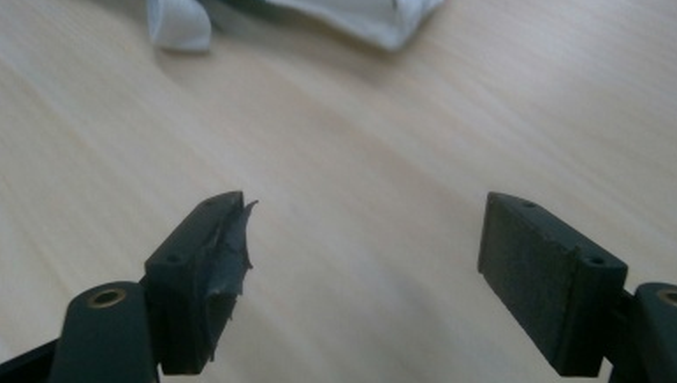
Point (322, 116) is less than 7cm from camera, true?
no
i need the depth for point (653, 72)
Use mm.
Looks like 209mm.
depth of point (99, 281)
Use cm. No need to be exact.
Depth: 13cm.
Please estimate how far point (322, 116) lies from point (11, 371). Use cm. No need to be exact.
roughly 14cm
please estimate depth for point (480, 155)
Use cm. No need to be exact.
I'd say 17cm.
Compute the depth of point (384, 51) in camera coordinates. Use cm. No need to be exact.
That's 20cm.
